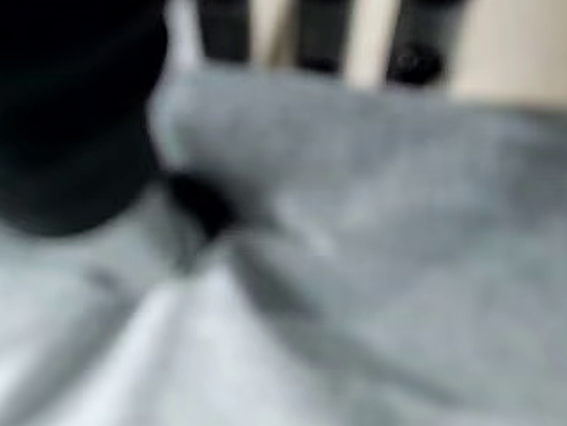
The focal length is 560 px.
How far back from the lens is the surface at (424, 249) in millimetres? A rough figure will do. approximately 95 millimeters
Work out how far the surface at (555, 238) is from the surface at (424, 249). In millimetres, please. A rough figure will do. approximately 21 millimeters
Tell me the distance from the camera to the surface at (481, 267). In millimetres, please. A rough figure will do. approximately 94 millimeters
Say the depth of the surface at (85, 249). In millimetres, please. A rough figure will do. approximately 91 millimeters
What's the camera depth reading for the surface at (534, 325) in millimetres? A rough figure will do. approximately 92 millimeters
What distance is there between the surface at (85, 249) and the surface at (114, 176) in millimetres? A rough figure will do. approximately 22 millimeters
